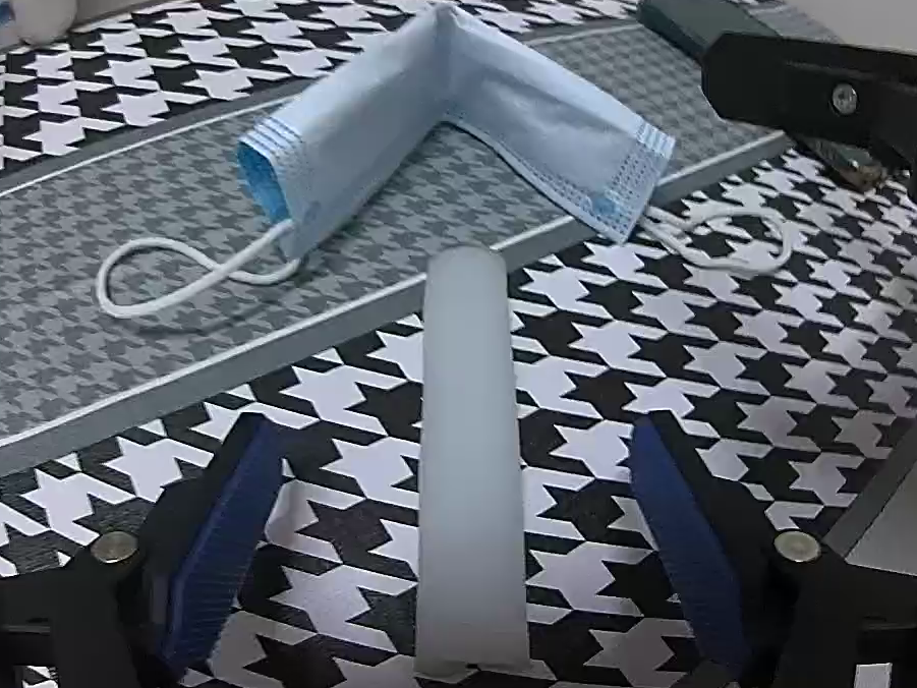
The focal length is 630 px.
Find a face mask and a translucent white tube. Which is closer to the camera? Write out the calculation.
Face mask: at (443, 76), depth ≈ 20.4 cm
Translucent white tube: at (470, 464), depth ≈ 13.2 cm
Compare the depths: 13.2 < 20.4
Closer to the camera: translucent white tube
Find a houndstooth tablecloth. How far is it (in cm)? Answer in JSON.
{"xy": [704, 362], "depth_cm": 16.8}
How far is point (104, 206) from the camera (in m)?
0.185
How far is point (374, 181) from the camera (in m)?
0.192
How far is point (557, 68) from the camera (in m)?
0.189
